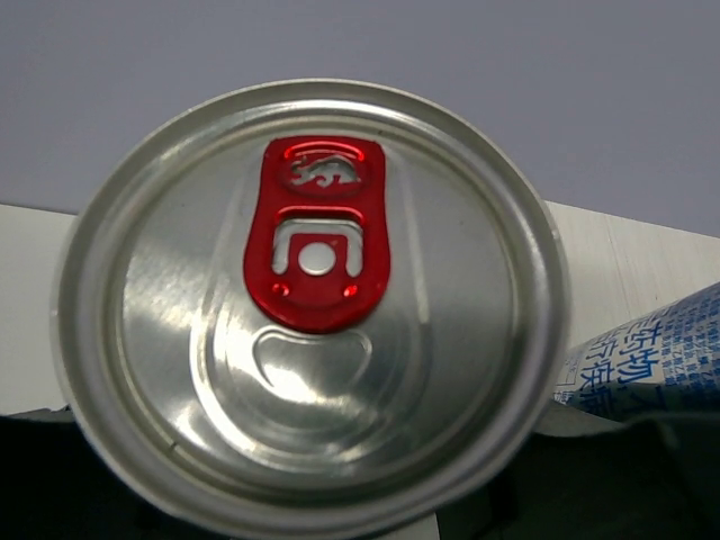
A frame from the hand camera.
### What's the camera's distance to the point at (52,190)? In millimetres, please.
The camera is 520 mm from the point at (52,190).

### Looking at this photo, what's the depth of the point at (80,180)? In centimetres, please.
I'd estimate 50.1 cm.

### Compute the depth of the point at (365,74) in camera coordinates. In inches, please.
It's 14.4 in away.

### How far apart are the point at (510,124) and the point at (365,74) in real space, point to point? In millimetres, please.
Roughly 142 mm in a straight line.

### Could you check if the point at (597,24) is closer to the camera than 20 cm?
No

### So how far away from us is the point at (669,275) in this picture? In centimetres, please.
Maybe 25.0 cm.

